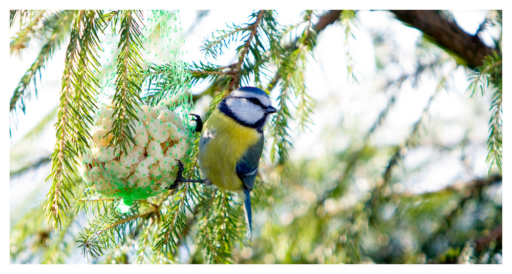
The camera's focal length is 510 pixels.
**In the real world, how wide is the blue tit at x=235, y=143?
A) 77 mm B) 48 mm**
B

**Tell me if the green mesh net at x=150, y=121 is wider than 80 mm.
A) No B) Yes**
A

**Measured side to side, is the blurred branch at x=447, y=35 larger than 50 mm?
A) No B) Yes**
A

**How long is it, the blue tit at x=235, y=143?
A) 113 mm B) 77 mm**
A

